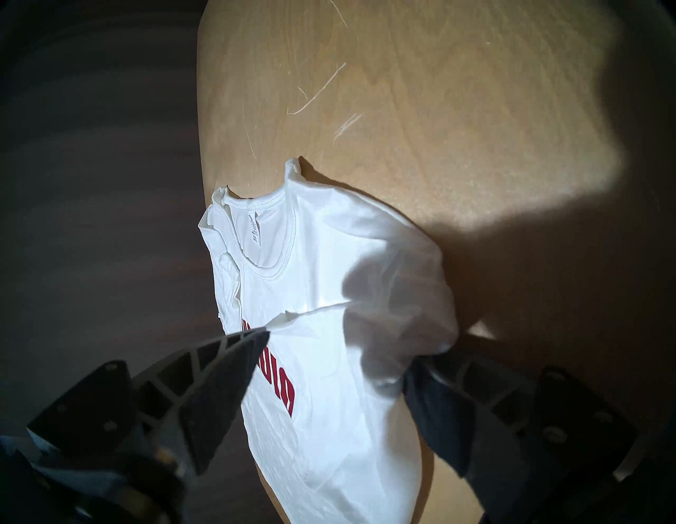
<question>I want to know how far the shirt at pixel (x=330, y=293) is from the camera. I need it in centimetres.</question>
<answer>14.9 centimetres</answer>
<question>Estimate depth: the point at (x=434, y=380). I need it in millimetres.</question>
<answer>76 millimetres</answer>
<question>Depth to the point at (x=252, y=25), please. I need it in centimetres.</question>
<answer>19.0 centimetres</answer>
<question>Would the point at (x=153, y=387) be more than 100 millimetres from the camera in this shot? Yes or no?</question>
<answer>no</answer>
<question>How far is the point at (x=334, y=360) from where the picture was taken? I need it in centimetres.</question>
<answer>15.4 centimetres</answer>
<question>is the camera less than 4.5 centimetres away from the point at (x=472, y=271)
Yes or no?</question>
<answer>no</answer>
